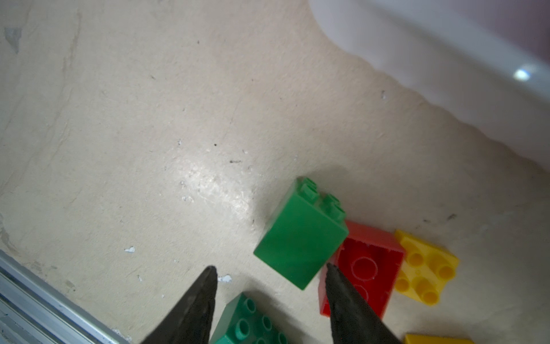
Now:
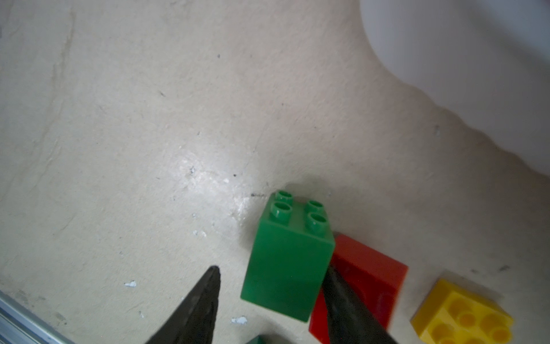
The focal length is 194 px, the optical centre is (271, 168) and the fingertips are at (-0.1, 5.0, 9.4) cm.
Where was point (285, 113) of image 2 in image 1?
[255, 88]
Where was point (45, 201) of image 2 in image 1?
[57, 177]
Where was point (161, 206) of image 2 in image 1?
[154, 176]
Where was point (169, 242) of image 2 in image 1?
[161, 208]
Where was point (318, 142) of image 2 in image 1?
[283, 111]
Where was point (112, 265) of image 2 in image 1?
[114, 233]
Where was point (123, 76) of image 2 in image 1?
[120, 64]
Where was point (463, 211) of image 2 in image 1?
[411, 166]
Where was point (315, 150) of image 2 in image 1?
[281, 118]
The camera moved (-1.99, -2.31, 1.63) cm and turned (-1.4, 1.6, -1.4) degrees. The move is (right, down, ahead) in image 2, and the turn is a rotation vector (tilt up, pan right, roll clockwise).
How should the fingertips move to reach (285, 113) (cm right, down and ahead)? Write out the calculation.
Match in image 1: (255, 88)
Lens distortion: small
Corrected for the turn = (255, 88) rotated by (1.4, -1.6, 1.4) degrees = (251, 82)
Disparity in x = 251 - 285 = -34 px
Pixels from centre = 251 - 271 = -20 px
Depth = (focal length · move right - pixels from centre · move ahead) / disparity = (194 · (-1.99) - (-20) · 1.63) / (-34) = (-386.06 - (-32.6)) / (-34) = -353.46 / (-34) = 10.4 cm
Right of the camera ≈ 0.7 cm
Down from the camera ≈ -2.7 cm
Offset = (right, down, depth) - fingertips = (0.7, -2.7, 10.4) - (-0.1, 5.0, 9.4) = (0.8, -7.7, 1.0) cm
Between the fingers? no
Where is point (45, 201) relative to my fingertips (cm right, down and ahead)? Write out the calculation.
Match in image 1: (57, 177)
Lens distortion: small
Corrected for the turn = (57, 177) rotated by (1.4, -1.6, 1.4) degrees = (45, 167)
Disparity in y = 167 - 201 = -34 px
Pixels from centre = 167 - 168 = -1 px
Depth = (focal length · move down - pixels from centre · move ahead) / disparity = (194 · (-2.31) - (-1) · 1.63) / (-34) = (-448.14 - (-1.63)) / (-34) = -446.51 / (-34) = 13.1 cm
Right of the camera = (x - centre x) · depth / focal length = (45 - 271) · 13.1 / 194 = -15.3 cm
Down from the camera = (y - centre y) · depth / focal length = (201 - 168) · 13.1 / 194 = 2.2 cm
Offset = (right, down, depth) - fingertips = (-15.3, 2.2, 13.1) - (-0.1, 5.0, 9.4) = (-15.2, -2.8, 3.7) cm
Between the fingers? no
